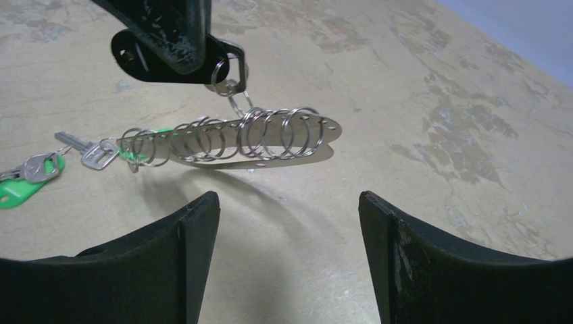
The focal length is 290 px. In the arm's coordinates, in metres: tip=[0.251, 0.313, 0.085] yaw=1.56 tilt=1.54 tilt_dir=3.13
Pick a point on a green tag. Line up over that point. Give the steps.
Green tag: pixel (17, 189)
Spot straight below the gripper: (272, 252)
Error right in the image ~ -0.180 m
Error up in the image ~ 0.032 m
Image right, in the arm's axes = (cos(yaw), sin(yaw)) = (cos(1.56), sin(1.56)) = (0.011, 1.000)
Image up, in the arm's axes = (-sin(yaw), cos(yaw)) = (-1.000, 0.011)
Move = error right * image right + error up * image up = -0.180 * (0.011, 1.000) + 0.032 * (-1.000, 0.011) = (-0.034, -0.180) m
New position = tip + move = (0.251, 0.313) + (-0.034, -0.180) = (0.217, 0.133) m
Distance to move = sqrt((-0.034)**2 + (-0.180)**2) = 0.183 m
Lined up before moving (within 0.02 m)? 0.183 >= 0.02, so no
